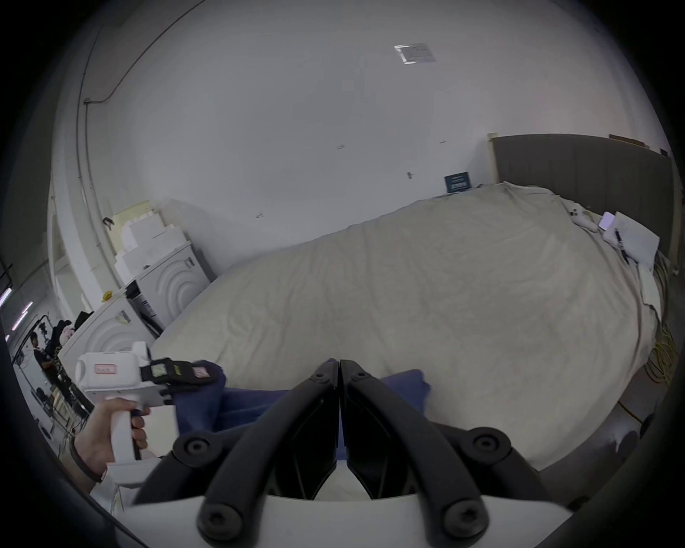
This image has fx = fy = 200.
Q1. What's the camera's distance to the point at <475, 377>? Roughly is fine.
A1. 23 cm.

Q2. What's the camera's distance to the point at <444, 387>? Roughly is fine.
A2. 24 cm.

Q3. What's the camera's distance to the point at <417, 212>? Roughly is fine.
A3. 92 cm.

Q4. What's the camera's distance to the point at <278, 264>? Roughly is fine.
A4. 96 cm.

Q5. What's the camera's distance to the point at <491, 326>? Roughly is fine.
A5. 29 cm.

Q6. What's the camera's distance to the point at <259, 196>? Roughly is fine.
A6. 117 cm.

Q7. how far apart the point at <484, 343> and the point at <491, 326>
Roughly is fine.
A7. 4 cm.

